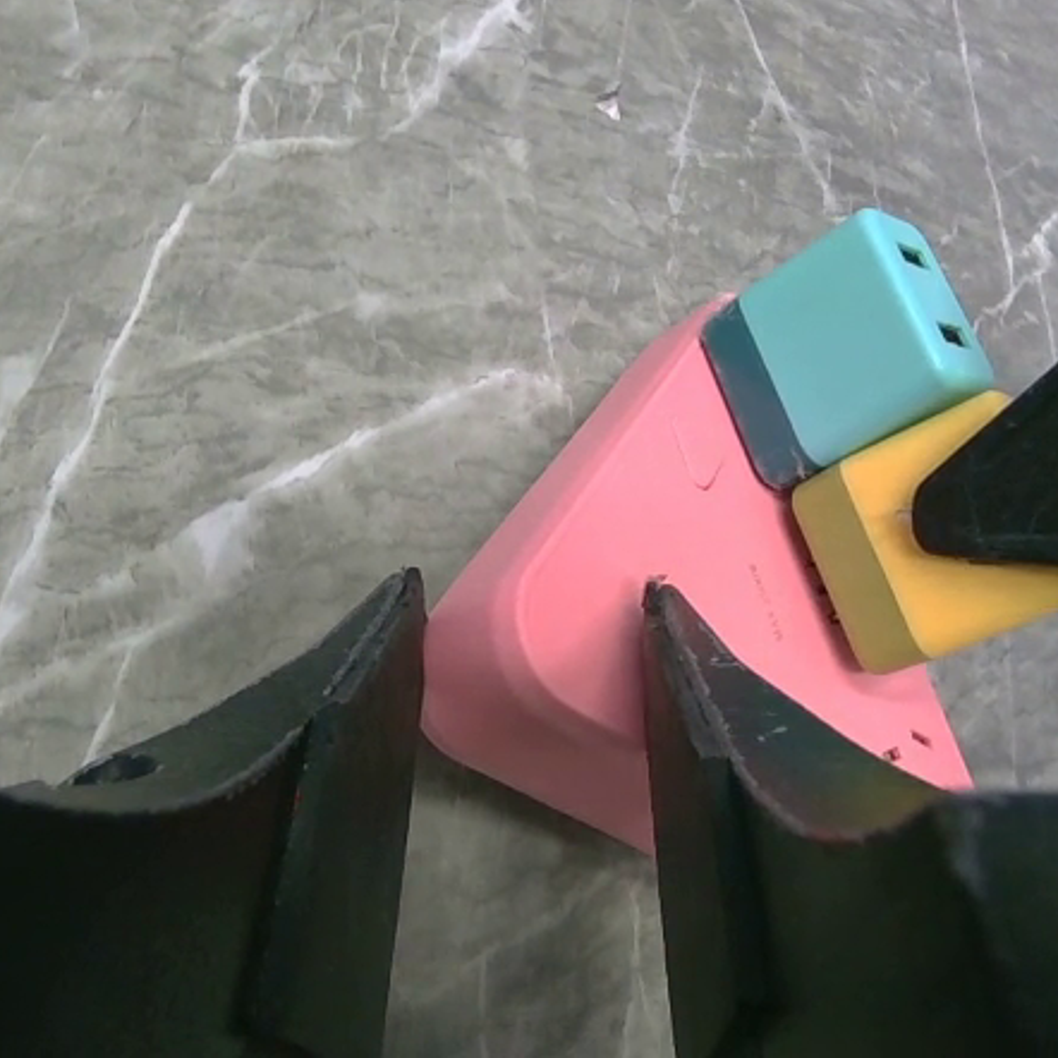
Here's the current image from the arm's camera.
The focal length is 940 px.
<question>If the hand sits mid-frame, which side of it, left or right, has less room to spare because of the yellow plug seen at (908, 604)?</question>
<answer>Right</answer>
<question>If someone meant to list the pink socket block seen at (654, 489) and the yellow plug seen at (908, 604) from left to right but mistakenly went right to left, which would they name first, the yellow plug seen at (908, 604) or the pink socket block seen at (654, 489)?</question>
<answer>The yellow plug</answer>
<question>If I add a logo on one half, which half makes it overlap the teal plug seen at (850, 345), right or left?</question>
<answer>Right</answer>
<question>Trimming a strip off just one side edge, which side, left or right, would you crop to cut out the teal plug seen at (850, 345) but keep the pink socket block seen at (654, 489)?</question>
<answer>Right</answer>
